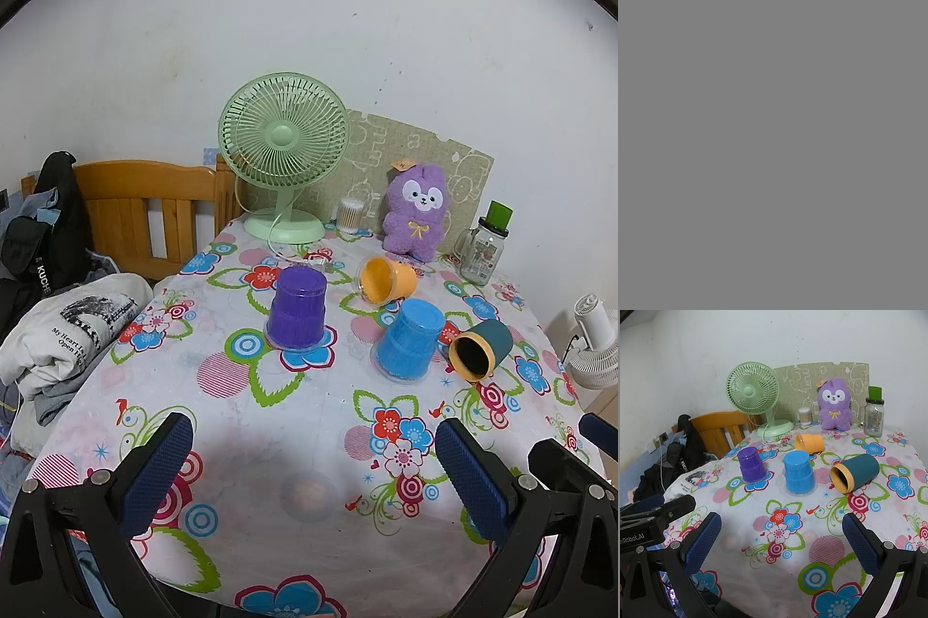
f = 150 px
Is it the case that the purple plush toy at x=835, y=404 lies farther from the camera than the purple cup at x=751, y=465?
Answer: yes
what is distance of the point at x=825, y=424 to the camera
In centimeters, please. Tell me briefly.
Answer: About 55.8 cm.
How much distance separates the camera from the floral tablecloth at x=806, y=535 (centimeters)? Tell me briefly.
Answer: 22.9 cm.
